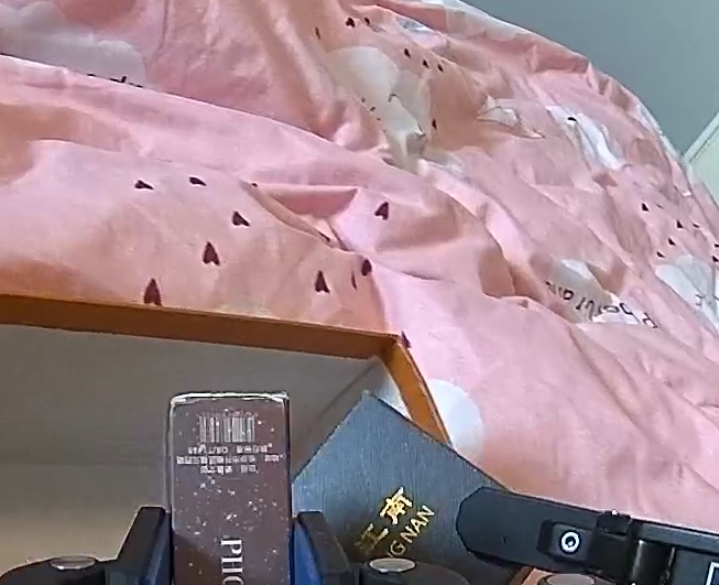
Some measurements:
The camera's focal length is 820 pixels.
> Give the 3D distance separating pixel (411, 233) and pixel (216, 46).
about 21.3 cm
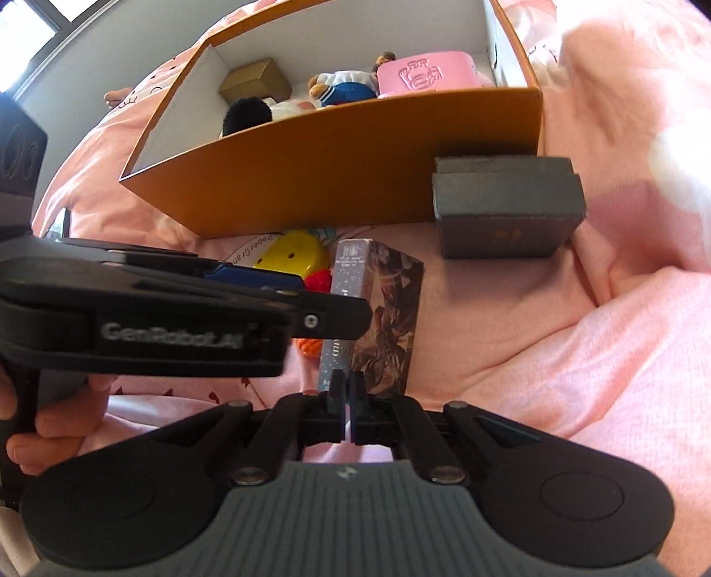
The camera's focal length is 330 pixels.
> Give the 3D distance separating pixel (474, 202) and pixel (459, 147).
about 3.9 cm
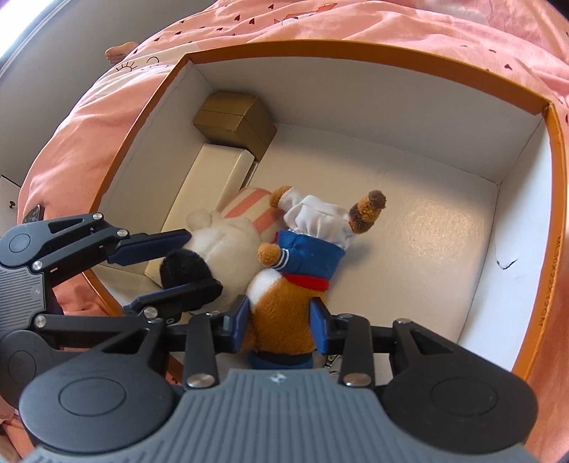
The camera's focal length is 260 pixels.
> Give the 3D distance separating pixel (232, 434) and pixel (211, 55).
about 25.9 cm
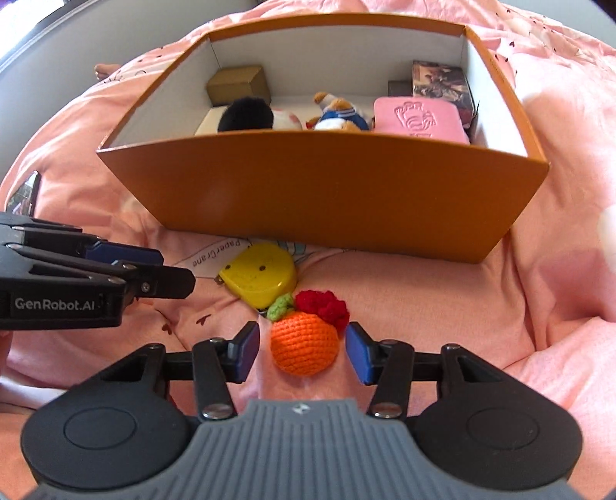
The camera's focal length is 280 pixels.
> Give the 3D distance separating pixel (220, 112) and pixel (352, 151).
about 23.8 cm
